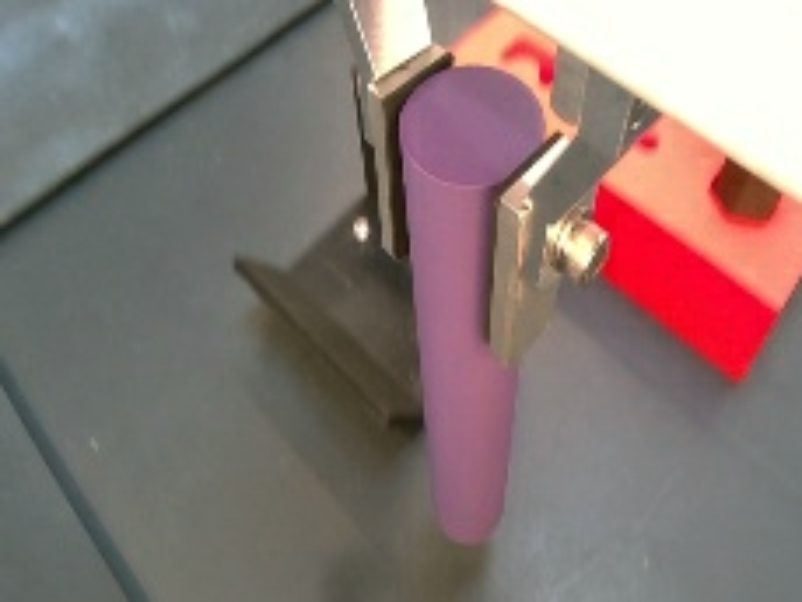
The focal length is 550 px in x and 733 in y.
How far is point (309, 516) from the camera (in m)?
0.273
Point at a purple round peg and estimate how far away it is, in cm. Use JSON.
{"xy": [464, 131], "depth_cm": 11.7}
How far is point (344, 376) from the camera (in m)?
0.264
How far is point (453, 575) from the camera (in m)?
0.258
